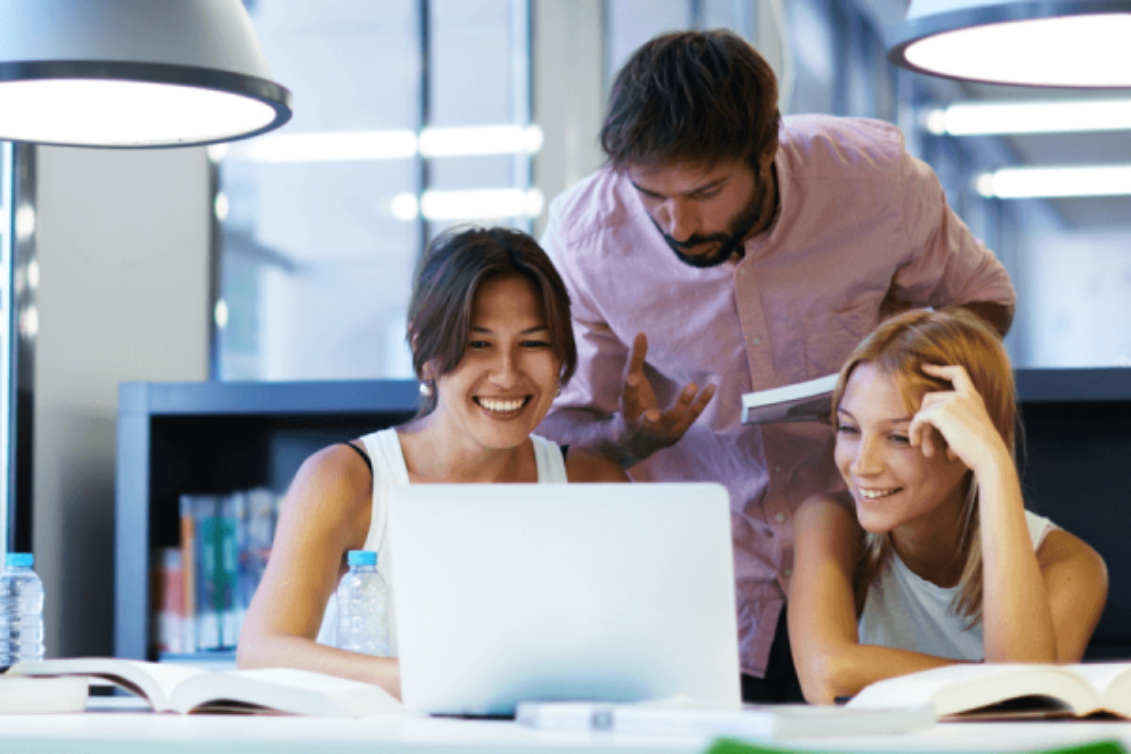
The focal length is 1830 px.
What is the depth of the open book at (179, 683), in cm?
164.7
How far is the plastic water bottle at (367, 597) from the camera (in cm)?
229.7
